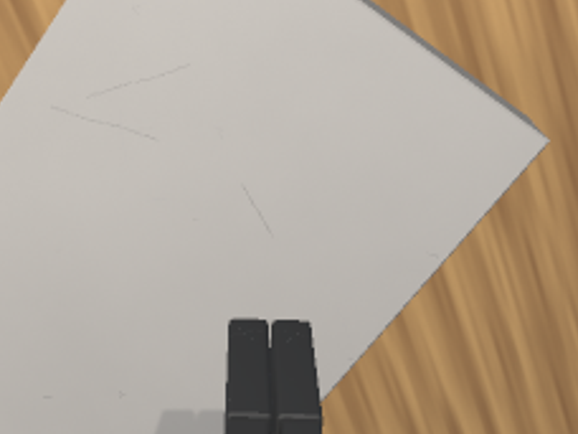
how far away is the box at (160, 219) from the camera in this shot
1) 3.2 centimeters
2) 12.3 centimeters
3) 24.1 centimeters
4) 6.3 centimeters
3
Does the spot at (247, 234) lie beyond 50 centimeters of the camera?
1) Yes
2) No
2
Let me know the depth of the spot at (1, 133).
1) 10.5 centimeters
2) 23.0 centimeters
2
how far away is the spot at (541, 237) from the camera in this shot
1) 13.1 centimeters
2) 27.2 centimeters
2
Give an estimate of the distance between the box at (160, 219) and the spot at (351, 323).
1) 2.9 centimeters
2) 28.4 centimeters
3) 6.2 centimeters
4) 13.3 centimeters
3
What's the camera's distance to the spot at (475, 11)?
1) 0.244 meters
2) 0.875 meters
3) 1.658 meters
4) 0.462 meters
1
